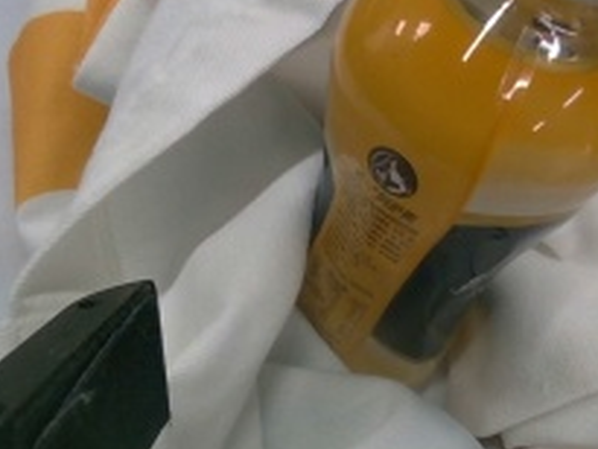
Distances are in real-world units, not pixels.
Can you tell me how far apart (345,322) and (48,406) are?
10.7 cm

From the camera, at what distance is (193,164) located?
15.6cm

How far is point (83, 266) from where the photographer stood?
136 millimetres

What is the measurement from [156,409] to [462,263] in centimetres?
7.0

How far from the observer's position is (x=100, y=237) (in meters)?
0.139

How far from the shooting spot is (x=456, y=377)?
0.194 m

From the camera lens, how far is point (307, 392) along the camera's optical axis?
0.521 ft

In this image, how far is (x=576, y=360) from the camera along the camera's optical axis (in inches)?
6.47

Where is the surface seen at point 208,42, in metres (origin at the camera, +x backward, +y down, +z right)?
(-0.154, -0.042, -0.021)

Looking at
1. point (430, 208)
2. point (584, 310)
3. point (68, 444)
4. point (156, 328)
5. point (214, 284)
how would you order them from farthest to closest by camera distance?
point (584, 310)
point (214, 284)
point (430, 208)
point (156, 328)
point (68, 444)

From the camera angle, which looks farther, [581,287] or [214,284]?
[581,287]

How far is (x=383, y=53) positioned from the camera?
0.109 m

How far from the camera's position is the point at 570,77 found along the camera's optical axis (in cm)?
9.9

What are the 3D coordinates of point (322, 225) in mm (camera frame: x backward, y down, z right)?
(-158, 1, 6)

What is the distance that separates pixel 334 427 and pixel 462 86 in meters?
0.085

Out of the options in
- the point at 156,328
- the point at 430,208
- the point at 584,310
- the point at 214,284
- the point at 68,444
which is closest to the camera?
the point at 68,444

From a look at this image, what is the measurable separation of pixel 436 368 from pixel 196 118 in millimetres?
112

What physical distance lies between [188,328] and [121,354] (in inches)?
2.40

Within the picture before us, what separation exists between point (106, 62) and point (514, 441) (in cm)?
15.4

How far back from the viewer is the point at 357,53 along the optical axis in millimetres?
114

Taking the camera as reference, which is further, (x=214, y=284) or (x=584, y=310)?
(x=584, y=310)

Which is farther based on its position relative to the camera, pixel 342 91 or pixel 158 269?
pixel 158 269

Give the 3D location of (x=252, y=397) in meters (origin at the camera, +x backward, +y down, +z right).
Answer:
(-0.157, 0.043, -0.011)
